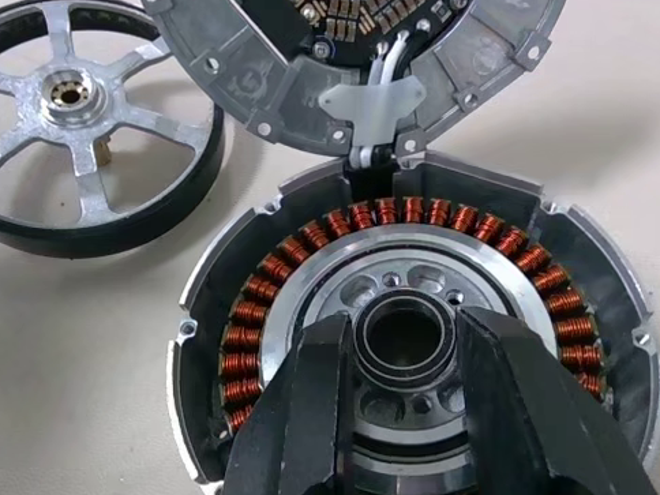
the point at (143, 59) vs the point at (355, 36) depth delta = 4.5 cm
3D dist the point at (33, 326) to the point at (48, 12) = 9.7 cm
the point at (319, 23) ↔ the point at (355, 36) distance = 0.8 cm
nearer the camera, the point at (536, 457) or the point at (319, 23) = the point at (536, 457)
true distance the point at (494, 21) to the point at (143, 59) = 10.4 cm
the point at (494, 21) vs the point at (48, 12) nearer camera = the point at (494, 21)
camera-to-point at (33, 326) distance = 14.7 cm
